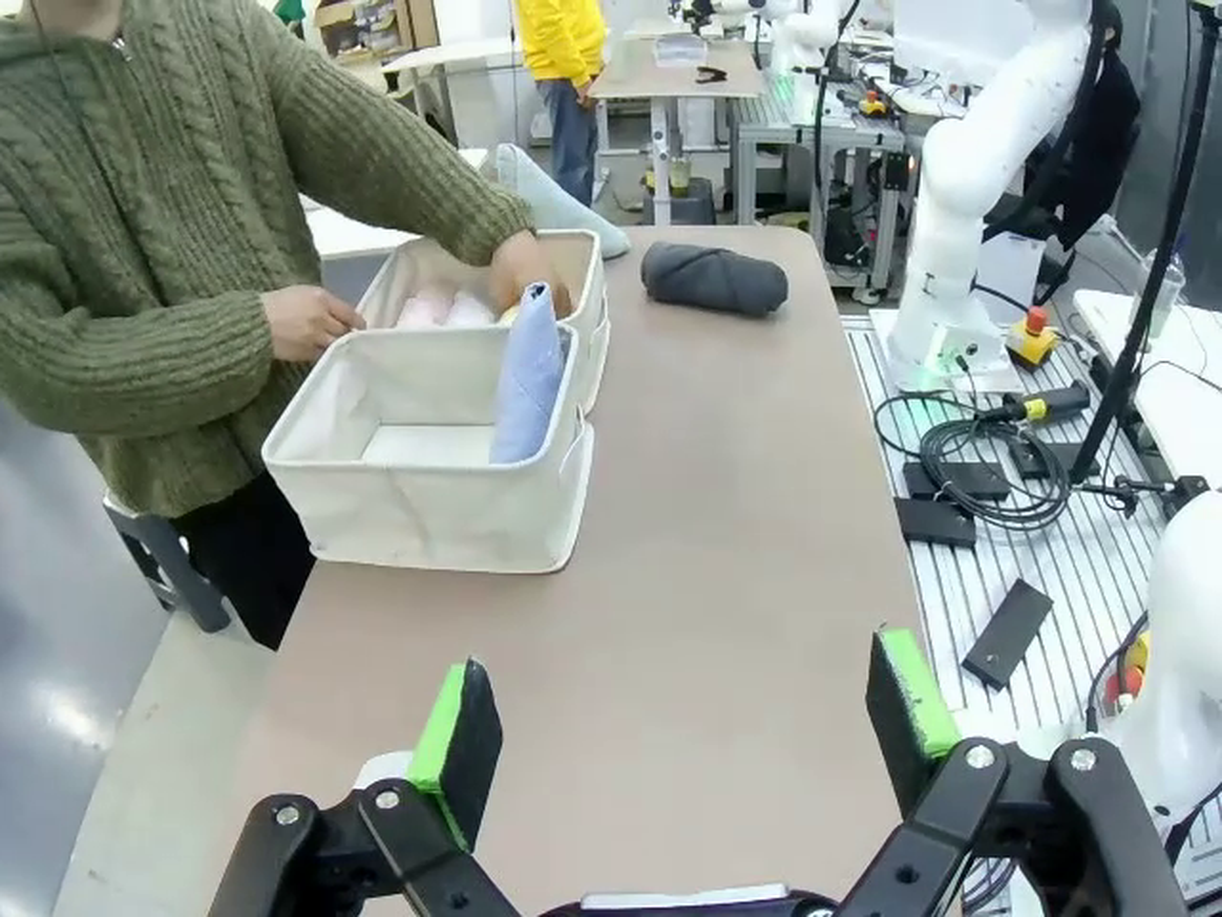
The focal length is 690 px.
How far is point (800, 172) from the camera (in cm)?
290.0
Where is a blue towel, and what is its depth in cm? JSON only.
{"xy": [531, 371], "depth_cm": 64.5}
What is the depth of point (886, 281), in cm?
264.5
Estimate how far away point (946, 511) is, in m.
0.832
